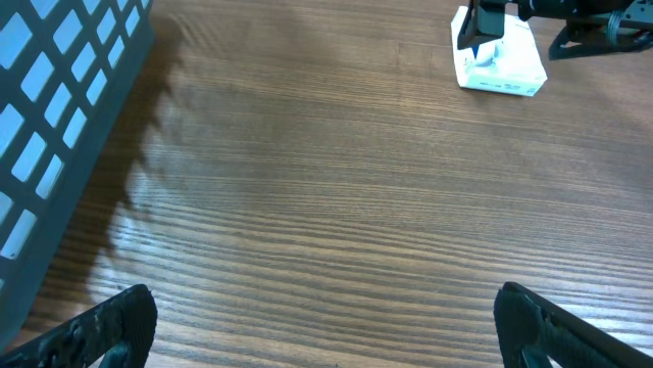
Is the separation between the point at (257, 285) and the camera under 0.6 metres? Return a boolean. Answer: true
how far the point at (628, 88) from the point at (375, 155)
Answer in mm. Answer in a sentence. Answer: The point at (628, 88) and the point at (375, 155) sit about 318 millimetres from each other.
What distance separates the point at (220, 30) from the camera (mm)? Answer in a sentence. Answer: The z-distance from the camera to the point at (220, 30) is 346 millimetres.
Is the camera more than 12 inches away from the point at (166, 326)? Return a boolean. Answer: false
